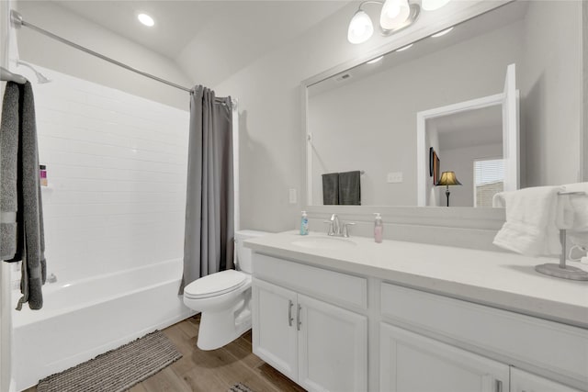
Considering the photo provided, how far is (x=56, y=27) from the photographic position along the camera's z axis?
1.84 meters

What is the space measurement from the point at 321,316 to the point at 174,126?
251 centimetres

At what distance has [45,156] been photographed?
5.72 ft

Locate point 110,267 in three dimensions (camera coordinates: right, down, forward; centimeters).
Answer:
(-171, 67, 205)

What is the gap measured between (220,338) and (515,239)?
5.78 ft

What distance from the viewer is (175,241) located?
8.25 ft

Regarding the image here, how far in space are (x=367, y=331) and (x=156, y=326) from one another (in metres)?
1.70

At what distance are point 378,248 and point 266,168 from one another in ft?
4.12

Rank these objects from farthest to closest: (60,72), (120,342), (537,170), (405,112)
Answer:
(60,72)
(120,342)
(405,112)
(537,170)

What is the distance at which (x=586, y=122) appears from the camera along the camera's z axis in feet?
2.54

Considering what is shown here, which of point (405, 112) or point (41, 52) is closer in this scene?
point (405, 112)

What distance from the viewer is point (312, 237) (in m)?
1.48

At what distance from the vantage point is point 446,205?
1178mm

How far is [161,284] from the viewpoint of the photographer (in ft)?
5.83

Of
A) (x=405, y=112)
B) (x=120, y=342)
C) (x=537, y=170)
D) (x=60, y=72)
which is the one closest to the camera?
(x=537, y=170)

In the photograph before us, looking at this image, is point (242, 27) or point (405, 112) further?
point (242, 27)

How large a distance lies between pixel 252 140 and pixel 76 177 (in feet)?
5.00

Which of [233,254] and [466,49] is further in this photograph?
[233,254]

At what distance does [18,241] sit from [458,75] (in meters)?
2.00

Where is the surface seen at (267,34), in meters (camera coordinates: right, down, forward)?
(-0.22, -1.37, 1.87)

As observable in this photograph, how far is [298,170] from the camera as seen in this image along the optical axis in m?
1.81

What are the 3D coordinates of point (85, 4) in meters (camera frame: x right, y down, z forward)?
(-1.76, -1.62, 1.86)

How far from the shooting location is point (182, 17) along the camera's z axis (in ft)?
6.56
